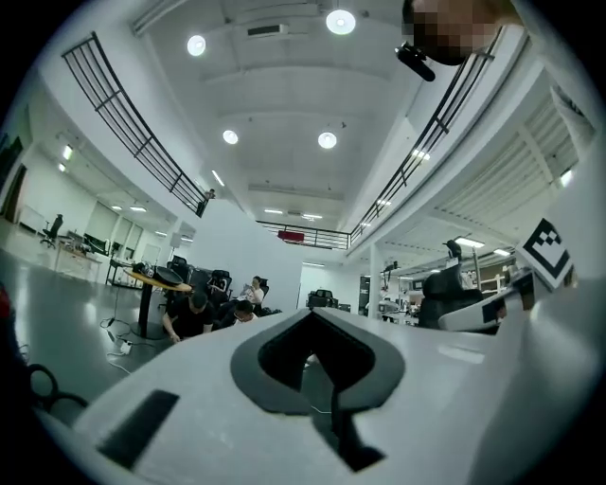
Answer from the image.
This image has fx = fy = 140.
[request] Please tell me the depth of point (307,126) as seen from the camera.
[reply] around 409 cm
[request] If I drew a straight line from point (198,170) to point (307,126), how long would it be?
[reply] around 439 cm
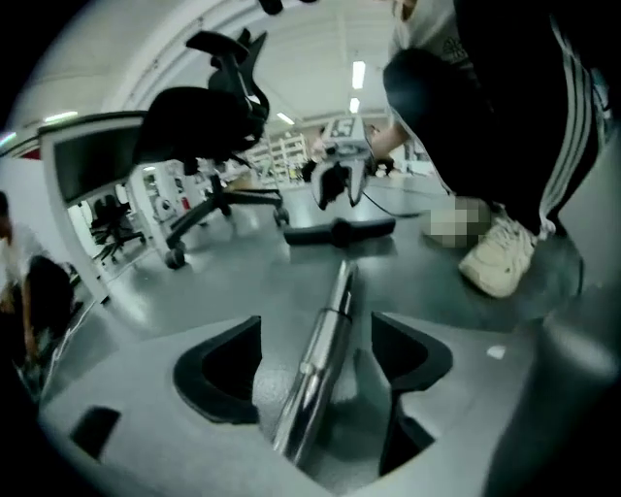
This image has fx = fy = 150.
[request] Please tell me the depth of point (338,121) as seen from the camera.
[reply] around 24 cm
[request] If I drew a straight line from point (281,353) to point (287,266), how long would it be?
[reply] around 17 cm
